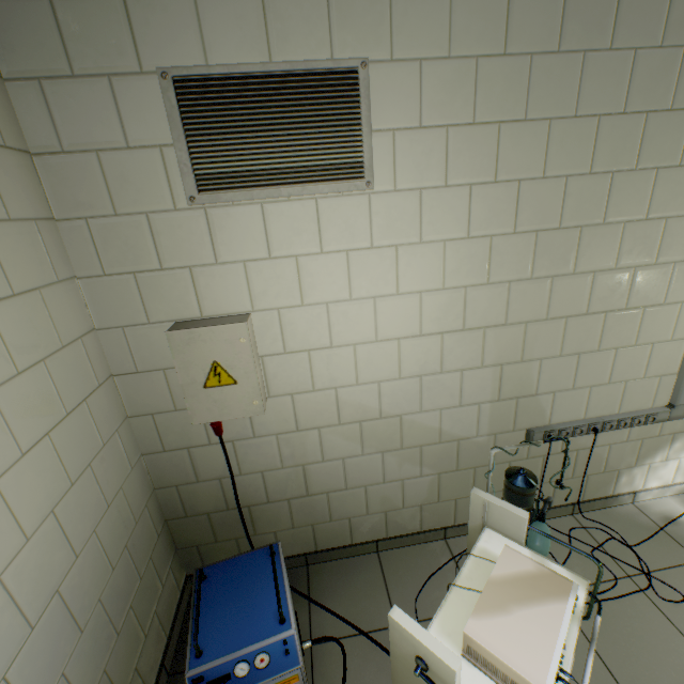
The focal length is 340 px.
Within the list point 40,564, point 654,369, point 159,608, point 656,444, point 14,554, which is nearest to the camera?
point 14,554

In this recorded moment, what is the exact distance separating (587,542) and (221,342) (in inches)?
109

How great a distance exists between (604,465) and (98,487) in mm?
3137

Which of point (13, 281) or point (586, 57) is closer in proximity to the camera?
point (13, 281)

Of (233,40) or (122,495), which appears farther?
(122,495)

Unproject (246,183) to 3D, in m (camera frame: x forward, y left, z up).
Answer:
(1.51, 0.42, 0.70)

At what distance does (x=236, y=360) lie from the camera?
1644mm

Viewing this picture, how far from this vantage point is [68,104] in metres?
1.34

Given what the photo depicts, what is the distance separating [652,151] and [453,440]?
6.11ft

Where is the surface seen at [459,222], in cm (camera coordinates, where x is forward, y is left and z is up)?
(171, -59, 60)

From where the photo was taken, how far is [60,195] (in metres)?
1.44

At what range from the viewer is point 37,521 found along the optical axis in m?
1.19

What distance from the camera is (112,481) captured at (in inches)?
64.4

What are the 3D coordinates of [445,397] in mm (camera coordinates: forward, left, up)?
(2070, -624, -333)

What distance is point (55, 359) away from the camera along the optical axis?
1366 mm

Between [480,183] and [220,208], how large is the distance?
1.23 meters

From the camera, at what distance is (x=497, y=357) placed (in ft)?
6.63

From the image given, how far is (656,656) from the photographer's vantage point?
1776 millimetres

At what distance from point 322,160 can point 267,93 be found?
1.07 feet

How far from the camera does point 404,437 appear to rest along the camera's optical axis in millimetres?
2137

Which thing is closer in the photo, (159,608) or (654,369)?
(159,608)

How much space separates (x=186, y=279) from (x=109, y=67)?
83 centimetres

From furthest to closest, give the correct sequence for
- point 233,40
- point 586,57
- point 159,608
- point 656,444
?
point 656,444, point 159,608, point 586,57, point 233,40
